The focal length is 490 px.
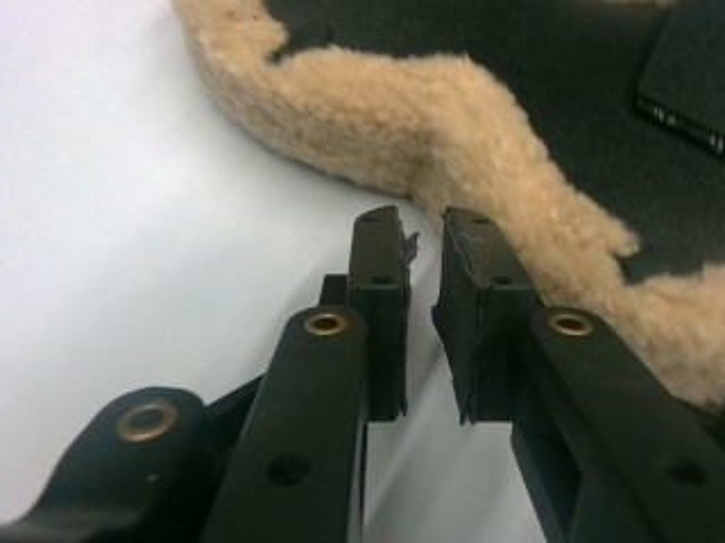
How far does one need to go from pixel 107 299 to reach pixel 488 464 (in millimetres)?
94

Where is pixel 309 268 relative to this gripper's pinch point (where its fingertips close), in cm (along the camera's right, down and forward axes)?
(-2.4, 0.4, 1.6)

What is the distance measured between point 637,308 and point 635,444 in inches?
2.24

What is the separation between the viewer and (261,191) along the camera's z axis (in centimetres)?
13.4

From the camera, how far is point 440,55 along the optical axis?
157mm

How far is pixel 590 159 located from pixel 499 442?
0.084 metres

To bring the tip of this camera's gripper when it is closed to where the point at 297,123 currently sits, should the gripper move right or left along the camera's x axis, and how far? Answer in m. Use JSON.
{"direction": "left", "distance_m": 0.027}

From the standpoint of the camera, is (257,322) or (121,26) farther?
(121,26)

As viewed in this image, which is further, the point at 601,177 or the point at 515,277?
the point at 601,177

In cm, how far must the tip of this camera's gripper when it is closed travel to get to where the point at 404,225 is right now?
2.1

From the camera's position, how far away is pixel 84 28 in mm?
162

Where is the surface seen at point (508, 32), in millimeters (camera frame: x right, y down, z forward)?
(50, -81, 164)

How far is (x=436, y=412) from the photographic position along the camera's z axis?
10.7 cm

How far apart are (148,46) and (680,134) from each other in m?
0.168

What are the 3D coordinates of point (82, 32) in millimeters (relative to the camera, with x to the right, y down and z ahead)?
(-89, -76, 161)

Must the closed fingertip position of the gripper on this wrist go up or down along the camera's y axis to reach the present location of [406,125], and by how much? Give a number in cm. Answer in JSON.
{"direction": "up", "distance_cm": 3.0}

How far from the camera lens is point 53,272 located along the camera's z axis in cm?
12.1

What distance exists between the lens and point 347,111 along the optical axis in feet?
0.385

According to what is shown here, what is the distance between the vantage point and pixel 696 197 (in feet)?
0.425

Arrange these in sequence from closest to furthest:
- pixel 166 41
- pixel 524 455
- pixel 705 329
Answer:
pixel 524 455 → pixel 705 329 → pixel 166 41

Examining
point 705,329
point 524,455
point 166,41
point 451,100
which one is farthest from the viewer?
point 166,41

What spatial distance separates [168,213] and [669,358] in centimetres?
12.2

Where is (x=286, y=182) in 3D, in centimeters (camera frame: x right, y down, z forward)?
(-2.0, -2.4, 13.5)

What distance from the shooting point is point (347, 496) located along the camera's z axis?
1.87 inches

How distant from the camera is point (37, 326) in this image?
114 millimetres

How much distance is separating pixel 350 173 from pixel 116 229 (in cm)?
6.0

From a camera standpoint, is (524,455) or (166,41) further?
(166,41)
